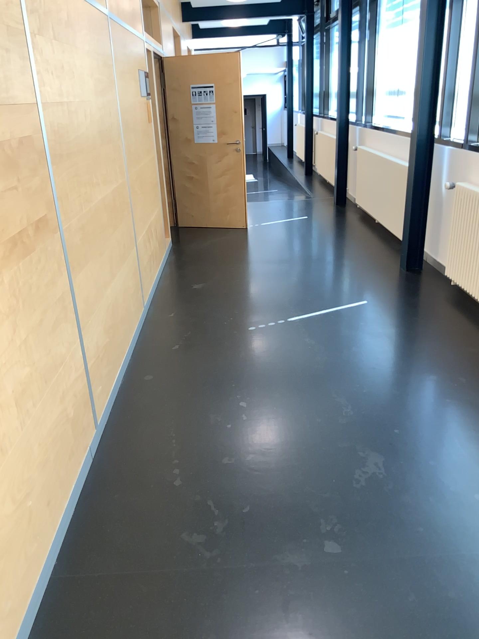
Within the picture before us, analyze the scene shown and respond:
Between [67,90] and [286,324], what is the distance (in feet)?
7.02

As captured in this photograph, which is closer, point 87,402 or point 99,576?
point 99,576

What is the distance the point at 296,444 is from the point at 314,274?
2.53 meters

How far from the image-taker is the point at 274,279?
4.75 meters

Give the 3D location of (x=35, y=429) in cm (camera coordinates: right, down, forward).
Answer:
(-70, 40, 181)

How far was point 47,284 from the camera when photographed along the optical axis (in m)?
1.99

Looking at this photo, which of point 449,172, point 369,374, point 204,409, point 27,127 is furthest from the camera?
point 449,172

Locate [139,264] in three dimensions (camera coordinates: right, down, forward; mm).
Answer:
(-741, -359, 3971)

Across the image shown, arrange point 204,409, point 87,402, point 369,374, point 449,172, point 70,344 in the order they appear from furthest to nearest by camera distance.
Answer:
point 449,172 > point 369,374 > point 204,409 > point 87,402 > point 70,344

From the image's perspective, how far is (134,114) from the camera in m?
4.07

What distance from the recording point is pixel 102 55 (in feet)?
10.1

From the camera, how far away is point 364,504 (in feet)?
6.98

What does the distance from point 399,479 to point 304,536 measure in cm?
53

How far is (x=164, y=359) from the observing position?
339 centimetres

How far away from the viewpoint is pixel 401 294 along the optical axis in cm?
430

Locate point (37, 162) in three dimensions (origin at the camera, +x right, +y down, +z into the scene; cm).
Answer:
(-73, -55, 193)

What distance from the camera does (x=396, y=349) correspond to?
3387mm

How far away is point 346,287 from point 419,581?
2.95m

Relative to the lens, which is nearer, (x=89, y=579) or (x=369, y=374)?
(x=89, y=579)

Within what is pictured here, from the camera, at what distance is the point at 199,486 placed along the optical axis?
2281mm

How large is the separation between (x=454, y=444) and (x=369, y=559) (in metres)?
0.82

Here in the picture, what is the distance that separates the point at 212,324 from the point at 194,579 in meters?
2.22

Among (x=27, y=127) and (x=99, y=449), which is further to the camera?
(x=99, y=449)
